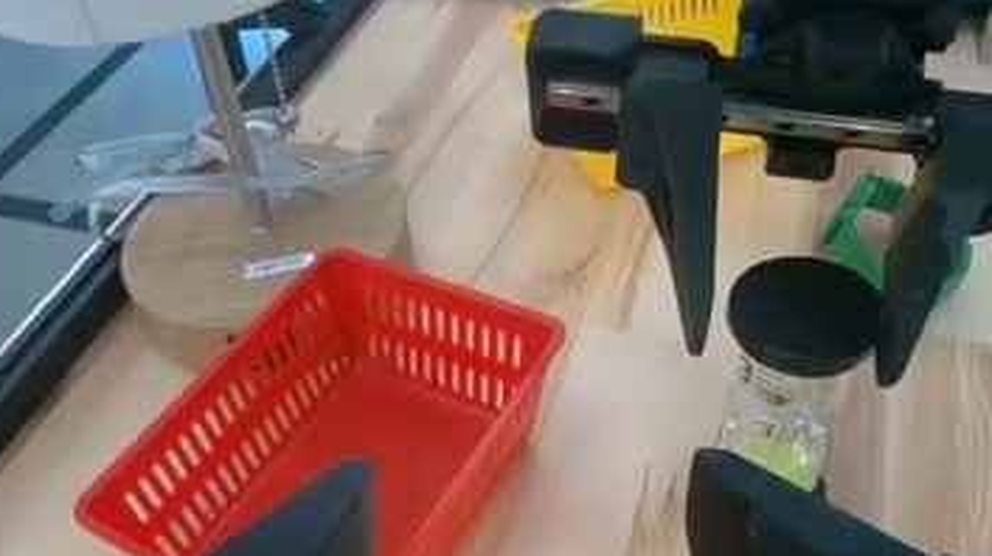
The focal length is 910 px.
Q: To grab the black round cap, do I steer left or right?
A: Right.
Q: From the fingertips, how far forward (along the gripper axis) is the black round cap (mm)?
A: 160 millimetres.
